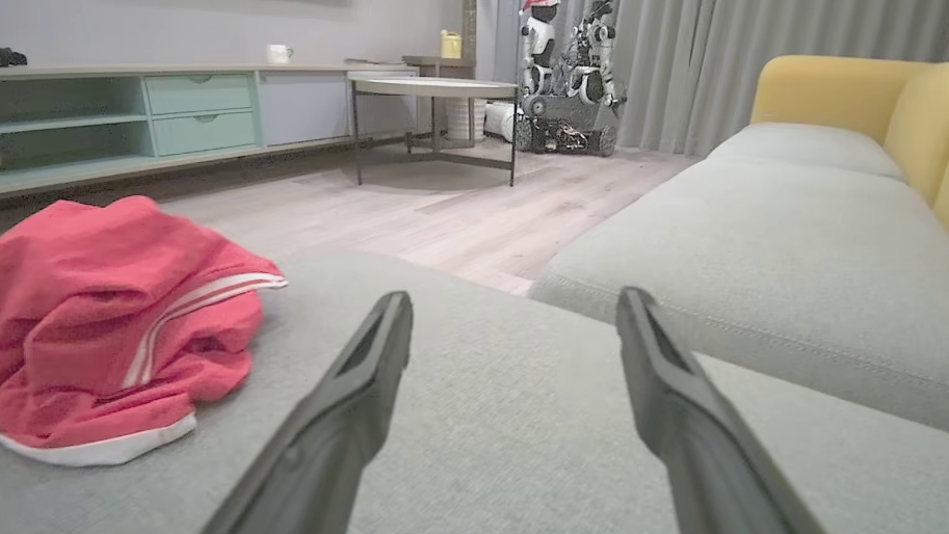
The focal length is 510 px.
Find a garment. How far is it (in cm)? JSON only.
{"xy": [93, 334], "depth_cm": 29.1}
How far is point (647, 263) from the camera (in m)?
0.646
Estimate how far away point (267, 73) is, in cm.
217.0
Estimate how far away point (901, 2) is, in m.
2.764
